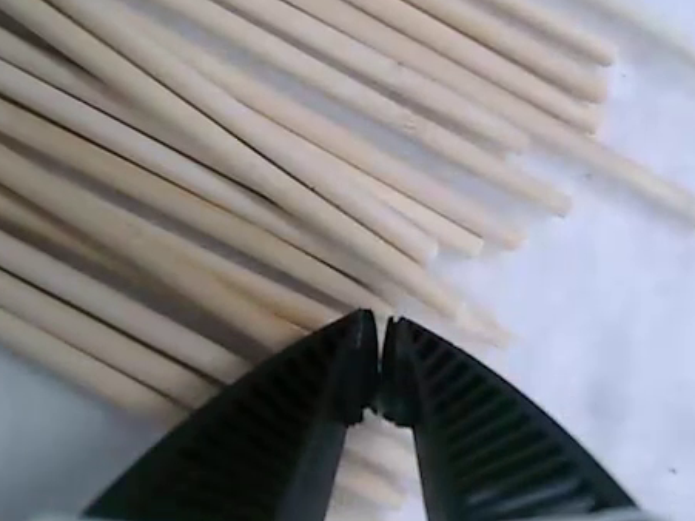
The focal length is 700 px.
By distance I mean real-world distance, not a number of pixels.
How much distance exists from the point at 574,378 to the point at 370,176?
60mm

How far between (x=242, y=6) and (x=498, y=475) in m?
0.103

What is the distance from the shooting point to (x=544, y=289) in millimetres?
147

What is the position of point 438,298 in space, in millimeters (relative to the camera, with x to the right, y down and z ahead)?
(19, 8, 142)

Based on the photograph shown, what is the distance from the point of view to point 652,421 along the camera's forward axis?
14.9 cm

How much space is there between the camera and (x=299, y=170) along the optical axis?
0.141 metres

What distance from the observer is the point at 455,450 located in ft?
0.302

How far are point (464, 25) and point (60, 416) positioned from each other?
11.2cm

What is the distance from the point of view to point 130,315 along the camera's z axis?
137 mm

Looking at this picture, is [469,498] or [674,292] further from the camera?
[674,292]

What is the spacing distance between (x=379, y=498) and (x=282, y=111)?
0.079 m

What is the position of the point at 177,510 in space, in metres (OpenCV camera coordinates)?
(-0.019, 0.028, 0.084)

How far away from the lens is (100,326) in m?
0.137

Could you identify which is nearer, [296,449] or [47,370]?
[296,449]

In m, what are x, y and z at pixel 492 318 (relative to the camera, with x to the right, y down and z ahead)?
(0.030, 0.012, 0.145)

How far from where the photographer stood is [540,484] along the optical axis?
0.281 ft

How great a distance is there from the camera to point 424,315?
14.4 cm

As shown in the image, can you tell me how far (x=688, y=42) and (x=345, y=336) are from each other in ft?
0.341

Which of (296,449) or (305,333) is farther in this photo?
(305,333)

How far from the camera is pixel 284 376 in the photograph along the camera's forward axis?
110mm
